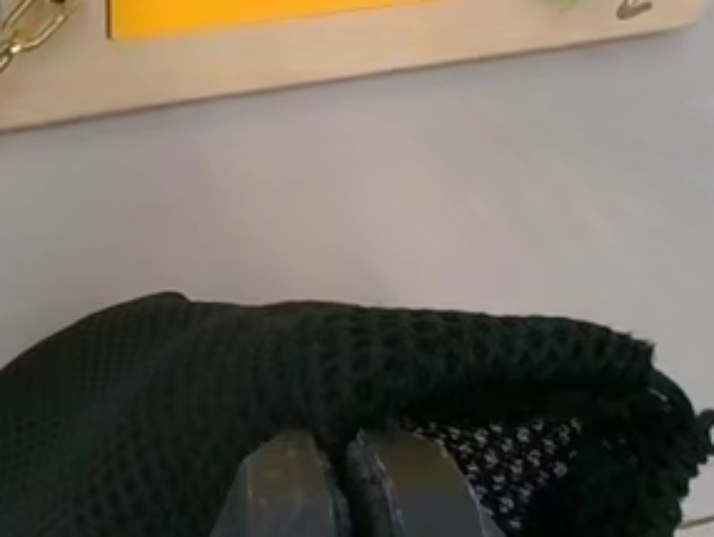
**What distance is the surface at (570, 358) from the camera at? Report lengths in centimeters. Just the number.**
11.2

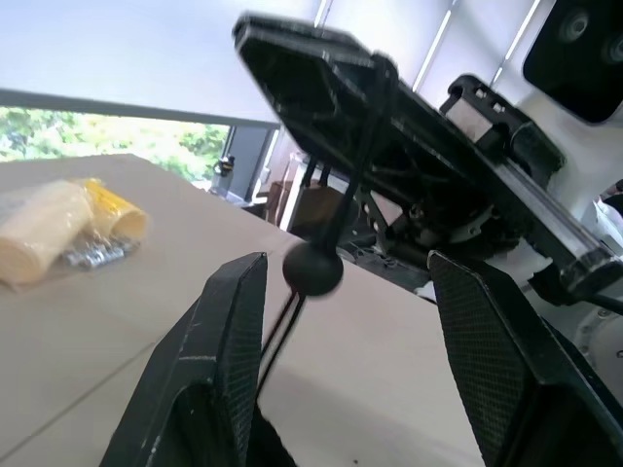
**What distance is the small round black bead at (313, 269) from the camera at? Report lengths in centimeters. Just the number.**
11.7

